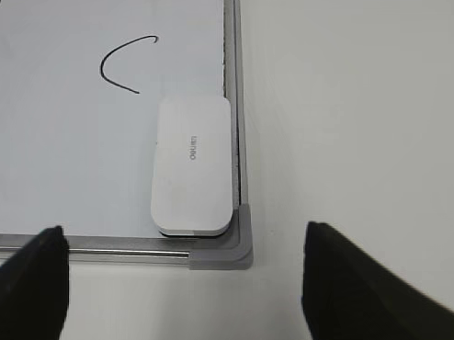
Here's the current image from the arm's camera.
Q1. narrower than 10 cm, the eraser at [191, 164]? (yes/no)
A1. yes

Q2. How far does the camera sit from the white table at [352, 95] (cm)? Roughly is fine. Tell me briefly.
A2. The depth of the white table at [352, 95] is 42 cm.

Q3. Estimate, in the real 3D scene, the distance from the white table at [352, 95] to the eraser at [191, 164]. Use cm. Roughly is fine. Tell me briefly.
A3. The straight-line distance between the white table at [352, 95] and the eraser at [191, 164] is 18 cm.

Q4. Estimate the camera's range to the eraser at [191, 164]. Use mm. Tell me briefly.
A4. Along the camera's viewing axis, the eraser at [191, 164] is 352 mm out.

